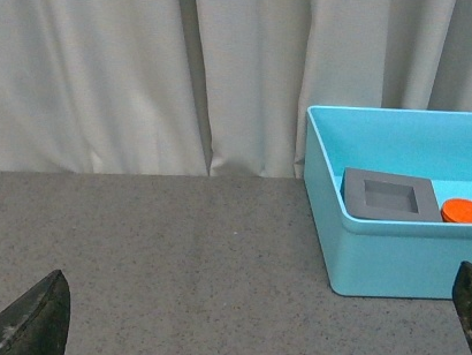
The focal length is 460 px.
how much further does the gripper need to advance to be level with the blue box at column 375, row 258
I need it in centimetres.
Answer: 25.8 cm or so.
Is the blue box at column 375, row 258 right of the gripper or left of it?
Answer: The answer is right.
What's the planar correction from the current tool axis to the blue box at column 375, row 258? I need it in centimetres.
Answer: Shift 14.0 cm to the right and 19.3 cm down.
